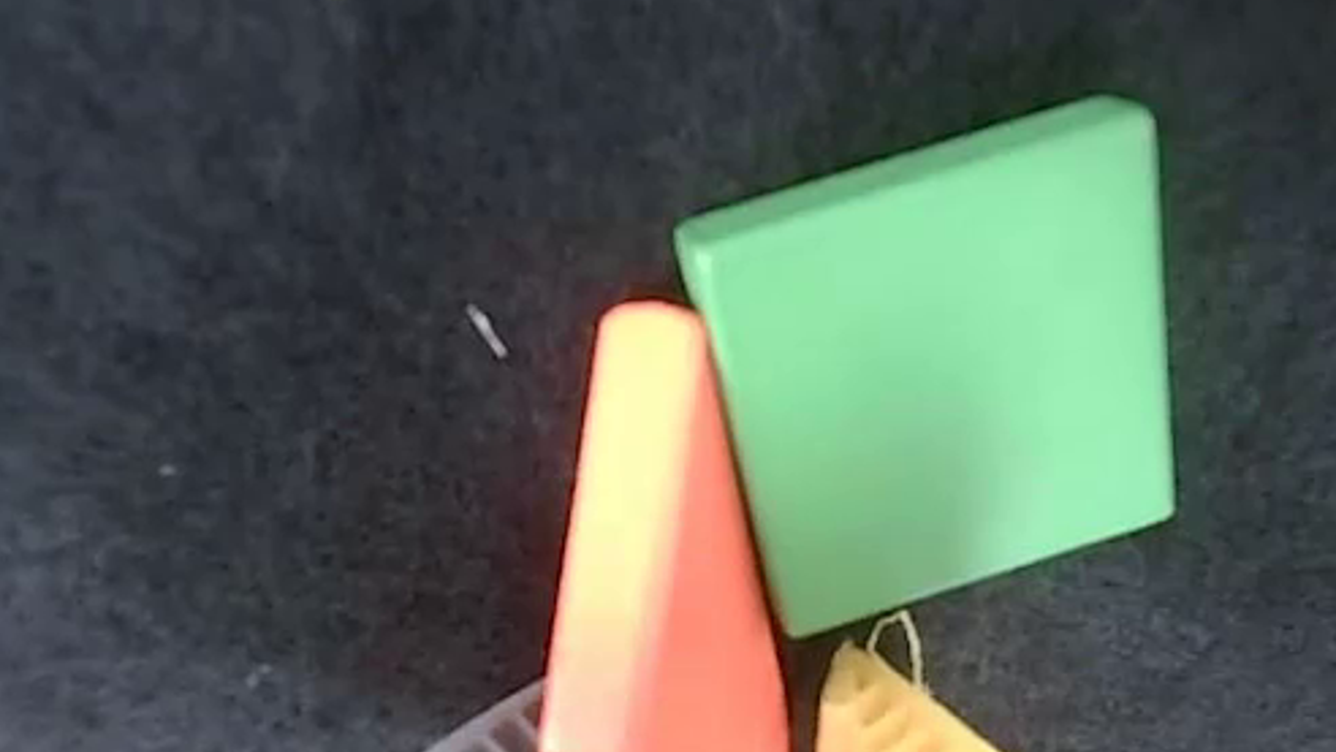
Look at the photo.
Give your best guess for how wide the green square at (x=938, y=318) is. Report lengths in m.
Answer: 0.040 metres.
Range to the green square at (x=938, y=318)? Report lengths in m.
Answer: 0.108 metres.
Checking: how far is the orange parallelogram at (x=666, y=731) from my camera right now? Report lengths in m.
Answer: 0.102 metres.
